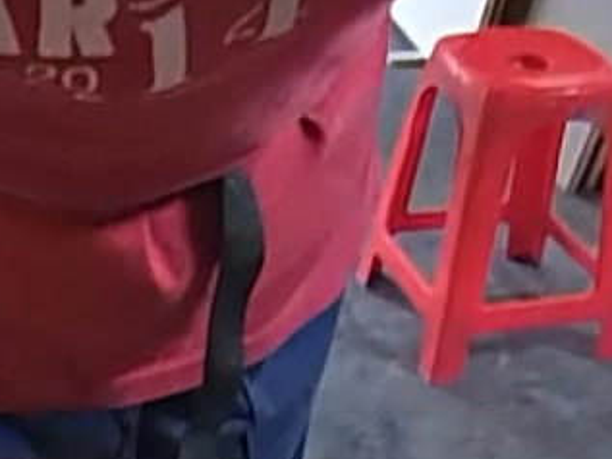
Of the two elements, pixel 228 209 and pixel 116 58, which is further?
pixel 228 209

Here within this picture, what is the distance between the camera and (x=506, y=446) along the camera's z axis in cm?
177.5

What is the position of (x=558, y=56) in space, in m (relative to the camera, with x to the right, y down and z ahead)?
(0.353, -0.241, 1.783)

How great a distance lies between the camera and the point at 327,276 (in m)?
0.62

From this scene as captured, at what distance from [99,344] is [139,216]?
0.07 m

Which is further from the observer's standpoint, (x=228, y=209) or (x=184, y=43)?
(x=228, y=209)

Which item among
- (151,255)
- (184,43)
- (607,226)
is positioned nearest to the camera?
(184,43)

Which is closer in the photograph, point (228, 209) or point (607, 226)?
point (228, 209)

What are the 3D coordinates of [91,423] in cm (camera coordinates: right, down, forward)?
(-10.6, 9.6, 60.4)

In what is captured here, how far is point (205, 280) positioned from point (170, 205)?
4.1 centimetres

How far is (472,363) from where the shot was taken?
1.89 meters

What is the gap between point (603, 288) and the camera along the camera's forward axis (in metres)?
1.82

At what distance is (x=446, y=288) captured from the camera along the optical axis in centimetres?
181.0

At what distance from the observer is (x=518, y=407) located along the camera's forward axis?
1.84 meters

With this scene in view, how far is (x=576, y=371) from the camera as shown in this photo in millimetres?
1899

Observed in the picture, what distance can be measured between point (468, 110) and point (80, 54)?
1.50 m

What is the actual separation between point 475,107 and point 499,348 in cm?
37.8

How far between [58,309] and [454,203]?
130.9 cm

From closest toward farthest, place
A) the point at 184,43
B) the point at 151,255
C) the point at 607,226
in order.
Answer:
the point at 184,43 → the point at 151,255 → the point at 607,226

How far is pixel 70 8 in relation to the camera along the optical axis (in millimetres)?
303

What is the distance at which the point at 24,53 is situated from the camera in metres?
0.31

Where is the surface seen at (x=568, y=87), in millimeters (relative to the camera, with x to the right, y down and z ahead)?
(367, -198, 1783)

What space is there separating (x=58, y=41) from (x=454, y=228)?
4.956 feet
